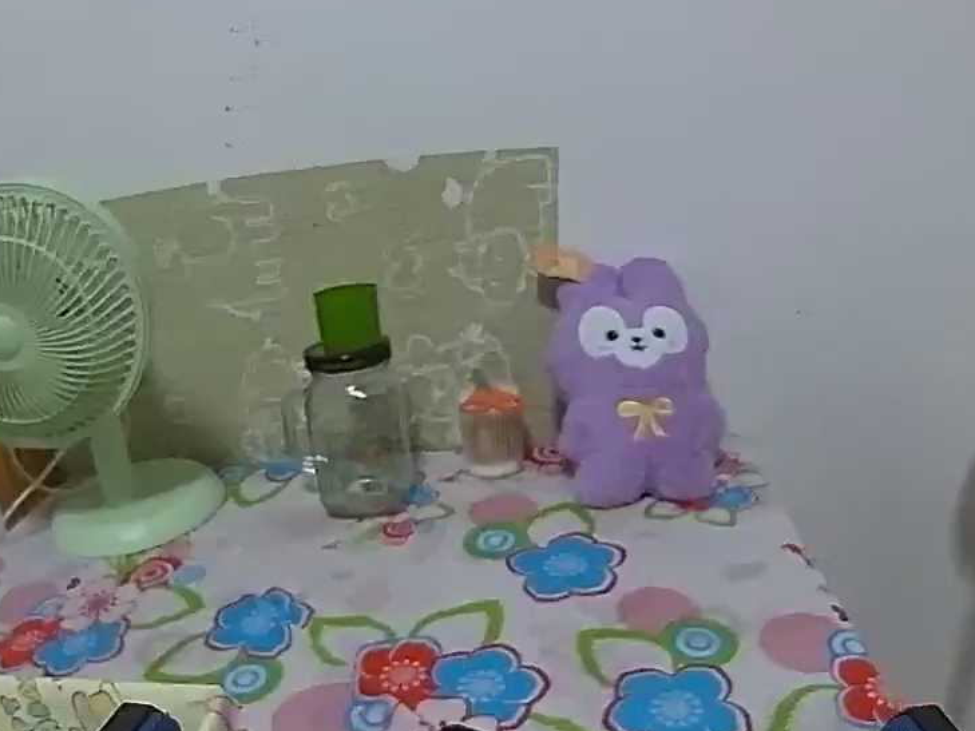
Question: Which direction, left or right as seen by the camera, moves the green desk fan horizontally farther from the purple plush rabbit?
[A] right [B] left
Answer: [B] left

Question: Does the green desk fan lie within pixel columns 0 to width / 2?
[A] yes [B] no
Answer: [A] yes

